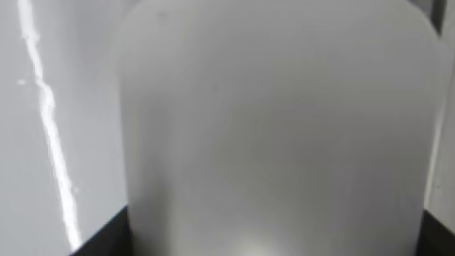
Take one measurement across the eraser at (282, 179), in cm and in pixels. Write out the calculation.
Actual size ≈ 6.2 cm
Edges: (126, 179), (426, 179)
Size in pixels = 426 - 126 = 300 px
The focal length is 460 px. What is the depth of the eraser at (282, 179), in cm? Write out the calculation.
Distance = focal length × actual size / size in pixels = 460 × 6.2 / 300 = 9.5 cm
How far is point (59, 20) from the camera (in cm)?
13.7
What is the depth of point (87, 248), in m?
0.09
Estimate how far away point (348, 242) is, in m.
0.10
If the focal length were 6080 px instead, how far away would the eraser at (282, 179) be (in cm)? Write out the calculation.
Distance = focal length × actual size / size in pixels = 6080 × 6.2 / 300 = 125.7 cm
